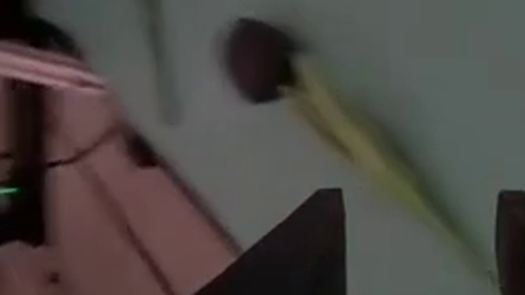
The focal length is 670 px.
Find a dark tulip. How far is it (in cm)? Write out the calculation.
Location: (259, 44)
Opposite edges: (260, 21), (260, 103)
Size in the image = 103 - 21 = 82 px
Real size ≈ 3.9 cm
Distance from the camera = focal length × real size / size in the image = 670 × 3.9 / 82 = 31.9 cm
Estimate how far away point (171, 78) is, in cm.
43.0
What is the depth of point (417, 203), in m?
0.283
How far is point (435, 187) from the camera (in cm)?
28.1
